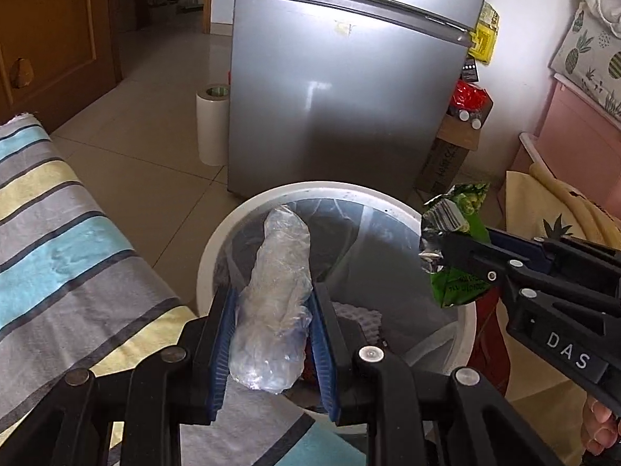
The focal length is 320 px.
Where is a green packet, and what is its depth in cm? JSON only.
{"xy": [456, 213], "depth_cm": 15.2}
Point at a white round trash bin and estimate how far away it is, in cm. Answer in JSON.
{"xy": [462, 340], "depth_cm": 21.7}
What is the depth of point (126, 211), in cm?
89.7
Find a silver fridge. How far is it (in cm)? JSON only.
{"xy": [356, 51], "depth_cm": 55.6}
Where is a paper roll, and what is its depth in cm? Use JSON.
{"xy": [213, 124], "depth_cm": 95.8}
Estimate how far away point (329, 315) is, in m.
0.098
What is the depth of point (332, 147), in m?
0.724
